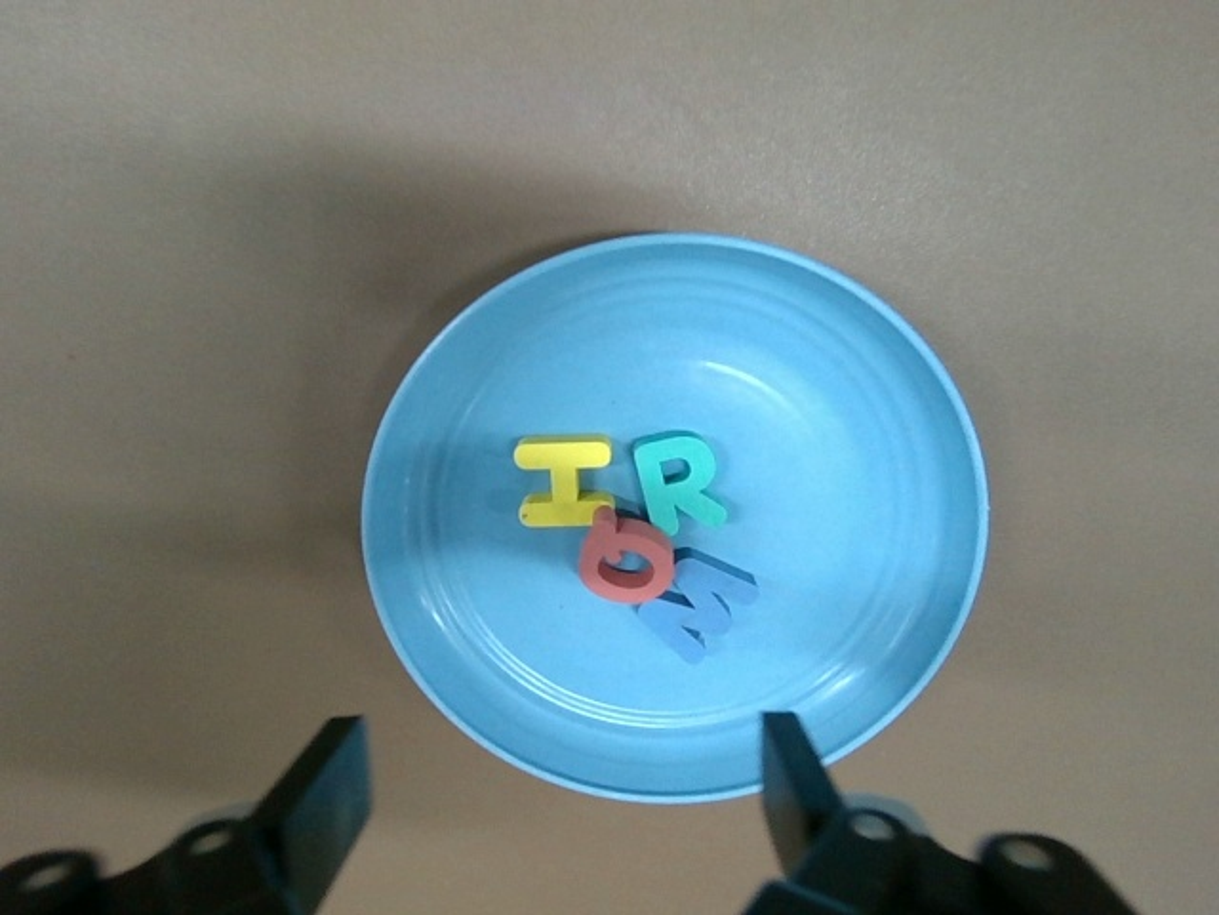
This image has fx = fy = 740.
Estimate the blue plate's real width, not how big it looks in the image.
193 millimeters.
